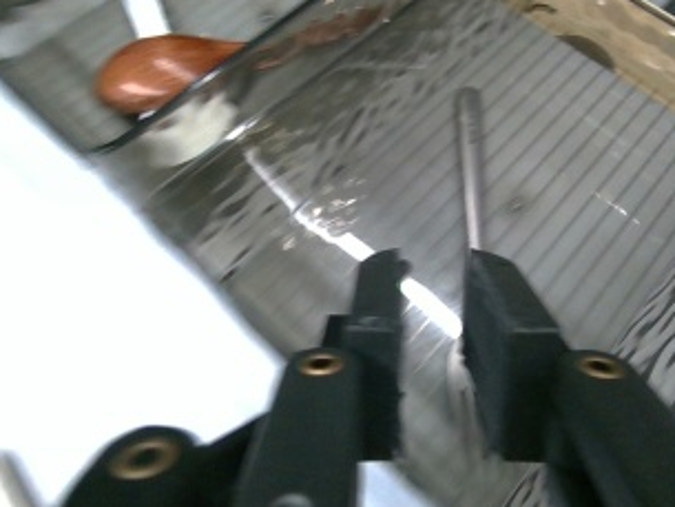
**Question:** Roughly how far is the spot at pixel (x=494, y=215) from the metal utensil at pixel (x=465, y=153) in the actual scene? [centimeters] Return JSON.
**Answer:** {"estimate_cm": 3.6}

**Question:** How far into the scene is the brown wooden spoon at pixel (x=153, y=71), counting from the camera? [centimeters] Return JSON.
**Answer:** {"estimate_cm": 23.7}

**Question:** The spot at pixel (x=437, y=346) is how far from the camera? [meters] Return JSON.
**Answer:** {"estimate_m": 0.203}

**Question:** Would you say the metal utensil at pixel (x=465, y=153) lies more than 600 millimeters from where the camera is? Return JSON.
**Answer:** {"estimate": false}

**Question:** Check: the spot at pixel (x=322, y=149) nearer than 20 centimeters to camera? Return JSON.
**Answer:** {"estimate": false}

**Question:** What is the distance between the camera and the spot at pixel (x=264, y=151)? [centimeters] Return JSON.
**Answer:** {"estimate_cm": 24.2}

